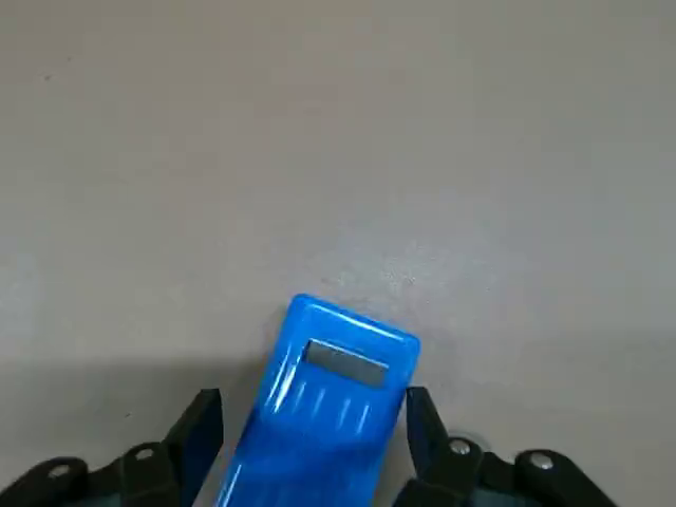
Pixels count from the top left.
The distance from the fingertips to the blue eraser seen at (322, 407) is 1.2 centimeters.
